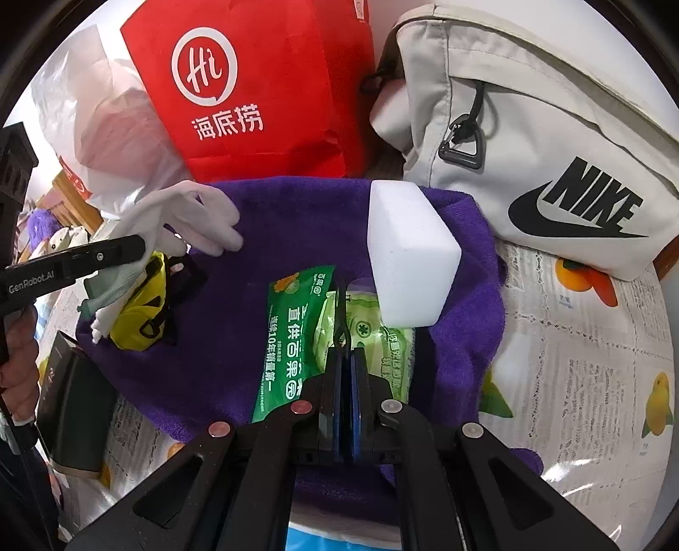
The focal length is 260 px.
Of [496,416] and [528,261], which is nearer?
[496,416]

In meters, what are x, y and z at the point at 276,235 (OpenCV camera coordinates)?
(-0.060, -0.046, 0.218)

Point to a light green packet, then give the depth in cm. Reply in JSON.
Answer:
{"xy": [369, 323], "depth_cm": 13.8}

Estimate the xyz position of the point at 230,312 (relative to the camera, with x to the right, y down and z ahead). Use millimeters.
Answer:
(-87, 18, 184)

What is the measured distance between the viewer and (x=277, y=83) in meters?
0.148

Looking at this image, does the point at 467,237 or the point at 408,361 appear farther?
the point at 467,237

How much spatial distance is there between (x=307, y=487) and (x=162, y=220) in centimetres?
20.3

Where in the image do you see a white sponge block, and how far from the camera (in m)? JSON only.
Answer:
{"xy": [407, 249], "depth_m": 0.104}

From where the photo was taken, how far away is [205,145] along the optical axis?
0.729 feet

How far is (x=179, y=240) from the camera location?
0.611 ft

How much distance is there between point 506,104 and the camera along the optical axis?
0.111 metres

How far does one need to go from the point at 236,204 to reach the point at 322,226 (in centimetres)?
9.5

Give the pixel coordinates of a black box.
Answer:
(72, 416)

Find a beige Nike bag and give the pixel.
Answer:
[551, 139]

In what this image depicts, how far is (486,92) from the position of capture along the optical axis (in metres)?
0.114

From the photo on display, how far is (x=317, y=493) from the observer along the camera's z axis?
88mm

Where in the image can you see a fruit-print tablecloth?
[585, 364]

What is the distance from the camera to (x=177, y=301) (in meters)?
0.192

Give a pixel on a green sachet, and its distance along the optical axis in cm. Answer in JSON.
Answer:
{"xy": [292, 334], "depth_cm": 14.8}

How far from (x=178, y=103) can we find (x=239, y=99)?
89mm

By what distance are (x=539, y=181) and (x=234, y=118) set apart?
0.251 m

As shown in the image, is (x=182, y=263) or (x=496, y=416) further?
(x=182, y=263)

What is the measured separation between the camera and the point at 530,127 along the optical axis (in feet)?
0.363
